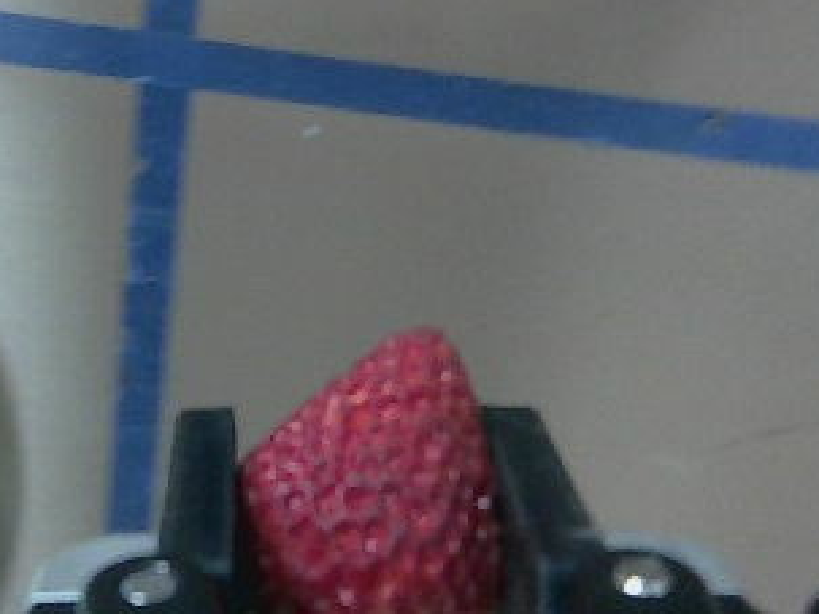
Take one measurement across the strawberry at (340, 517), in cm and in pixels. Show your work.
Physical size ≈ 2.6 cm
Edges: (248, 527), (493, 503)
Size in pixels = sqrt((493 - 248)^2 + (527 - 503)^2) = 246 px
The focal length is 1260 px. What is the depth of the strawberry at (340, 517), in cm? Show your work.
Distance = focal length * physical size / size in pixels = 1260 * 2.6 / 246 = 13.3 cm
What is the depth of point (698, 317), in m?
0.246
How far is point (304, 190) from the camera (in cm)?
23.9
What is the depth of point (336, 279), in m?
0.245
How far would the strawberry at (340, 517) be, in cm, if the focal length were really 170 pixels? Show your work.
Distance = focal length * physical size / size in pixels = 170 * 2.6 / 246 = 1.8 cm
